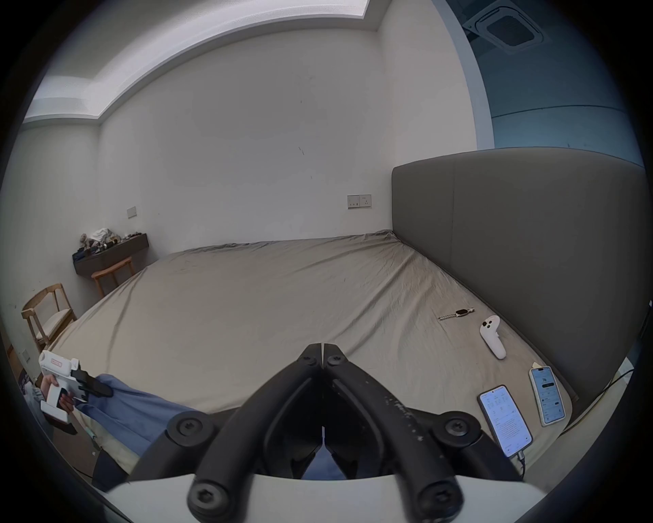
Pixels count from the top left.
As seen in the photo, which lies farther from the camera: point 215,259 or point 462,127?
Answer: point 215,259
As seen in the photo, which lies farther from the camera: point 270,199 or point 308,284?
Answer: point 270,199
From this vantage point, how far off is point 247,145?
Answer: 116.0 centimeters
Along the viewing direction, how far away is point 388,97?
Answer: 105.5 centimeters
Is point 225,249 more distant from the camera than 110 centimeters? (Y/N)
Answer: Y
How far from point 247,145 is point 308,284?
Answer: 113.5 centimeters
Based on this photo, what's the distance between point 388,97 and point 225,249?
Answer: 170.3 centimeters
